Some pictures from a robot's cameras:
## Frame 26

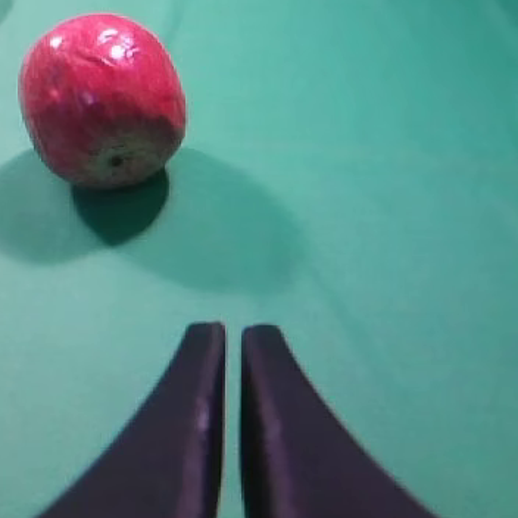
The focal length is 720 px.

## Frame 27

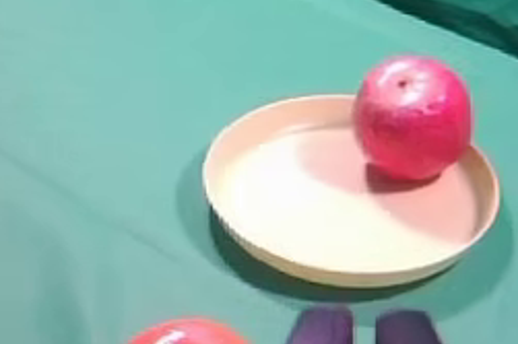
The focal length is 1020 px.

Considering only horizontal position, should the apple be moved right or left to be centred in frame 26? right
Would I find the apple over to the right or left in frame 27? right
